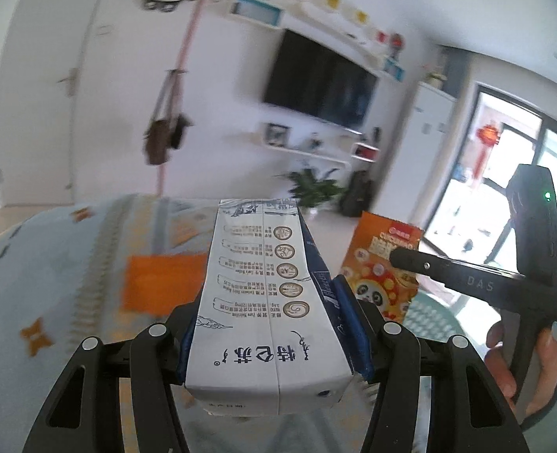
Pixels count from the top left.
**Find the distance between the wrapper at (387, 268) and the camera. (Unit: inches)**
The depth is 7.1 in.

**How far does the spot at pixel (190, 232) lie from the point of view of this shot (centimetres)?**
Maybe 31.5 cm.

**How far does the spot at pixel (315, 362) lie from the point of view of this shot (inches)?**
That's 2.7 in.

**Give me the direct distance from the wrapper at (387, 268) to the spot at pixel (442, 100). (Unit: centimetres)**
The distance is about 259.6 cm.

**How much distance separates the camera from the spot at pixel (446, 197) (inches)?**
100.4 in or so.

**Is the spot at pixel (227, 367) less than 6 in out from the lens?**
yep

